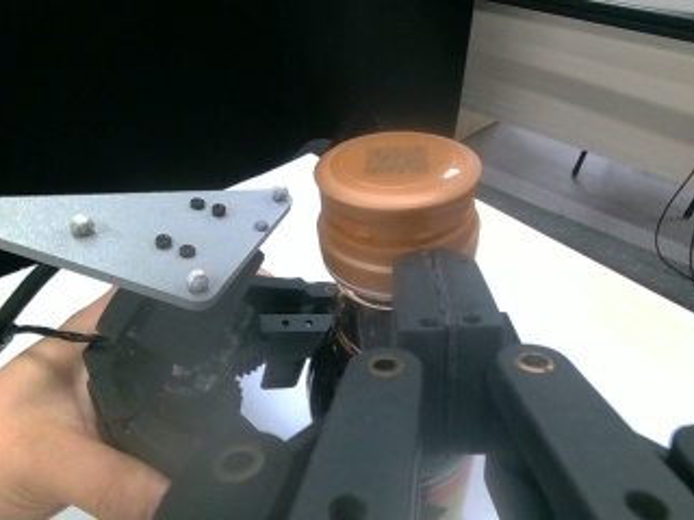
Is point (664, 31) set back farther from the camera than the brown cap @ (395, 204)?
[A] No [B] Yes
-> [B]
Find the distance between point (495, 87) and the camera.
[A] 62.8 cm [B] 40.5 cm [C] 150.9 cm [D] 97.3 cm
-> [C]
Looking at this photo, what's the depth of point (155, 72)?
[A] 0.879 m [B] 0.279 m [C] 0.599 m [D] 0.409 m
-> [A]
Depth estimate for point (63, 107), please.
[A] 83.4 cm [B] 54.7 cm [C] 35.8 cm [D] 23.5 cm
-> [A]
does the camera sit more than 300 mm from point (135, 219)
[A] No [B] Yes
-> [A]
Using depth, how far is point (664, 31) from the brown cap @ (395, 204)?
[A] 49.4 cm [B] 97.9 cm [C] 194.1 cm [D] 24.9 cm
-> [B]
